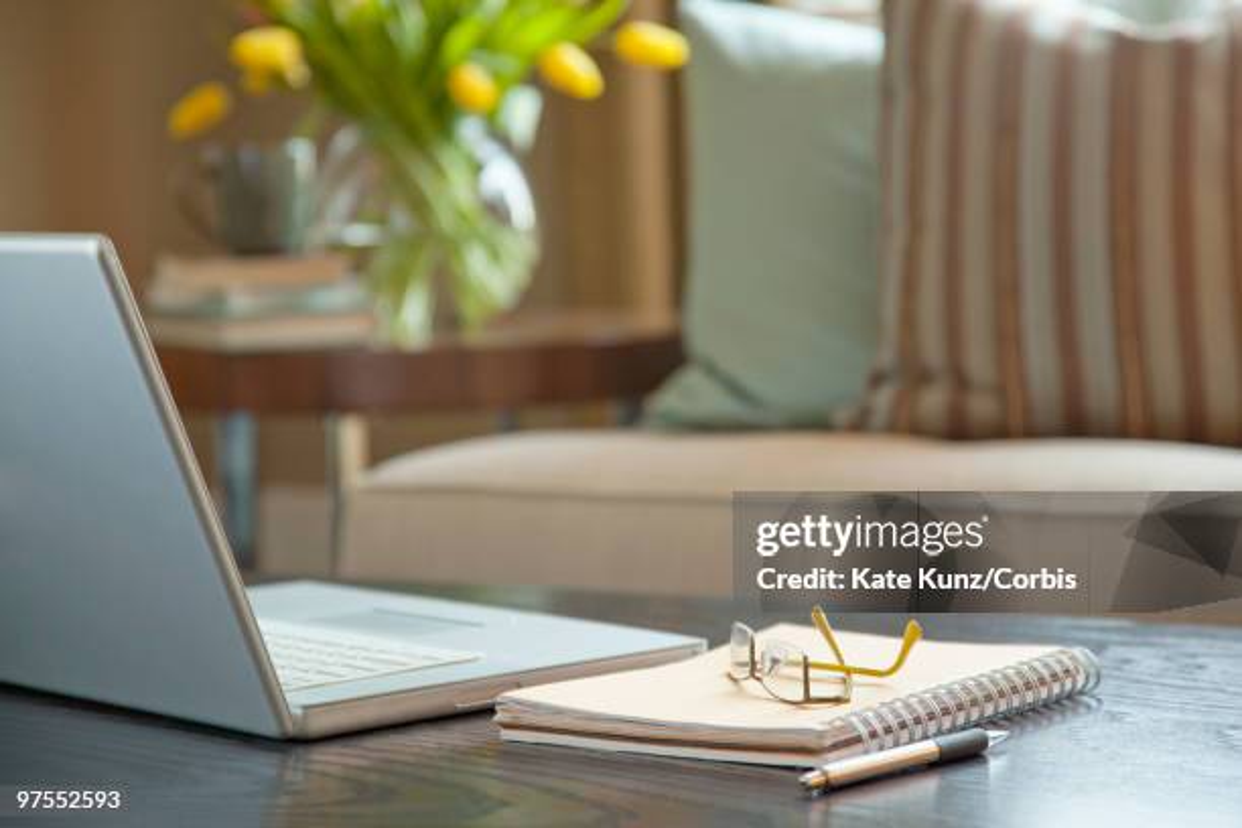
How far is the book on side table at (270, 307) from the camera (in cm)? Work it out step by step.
Edges: (145, 304), (365, 299)
Physical span ≈ 25.3 cm
Apparent span = √((365 − 145)² + (304 − 299)²) = 220 px
Focal length ≈ 3050 px
Depth = focal length × physical span ÷ apparent span = 3050 × 25.3 ÷ 220 = 350.8 cm
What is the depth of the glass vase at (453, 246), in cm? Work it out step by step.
Edges: (463, 117), (463, 328)
Physical span ≈ 25.5 cm
Apparent span = 328 − 117 = 211 px
Depth = focal length × physical span ÷ apparent span = 3050 × 25.5 ÷ 211 = 368.6 cm
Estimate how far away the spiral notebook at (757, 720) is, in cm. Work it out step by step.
Edges: (498, 697), (1080, 694)
Physical span ≈ 23.5 cm
Apparent span = √((1080 − 498)² + (697 − 694)²) = 582 px
Depth = focal length × physical span ÷ apparent span = 3050 × 23.5 ÷ 582 = 123.2 cm
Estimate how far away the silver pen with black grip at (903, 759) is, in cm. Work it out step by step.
Edges: (801, 783), (1008, 734)
Physical span ≈ 8.0 cm
Apparent span = √((1008 − 801)² + (783 − 734)²) = 213 px
Depth = focal length × physical span ÷ apparent span = 3050 × 8.0 ÷ 213 = 114.6 cm
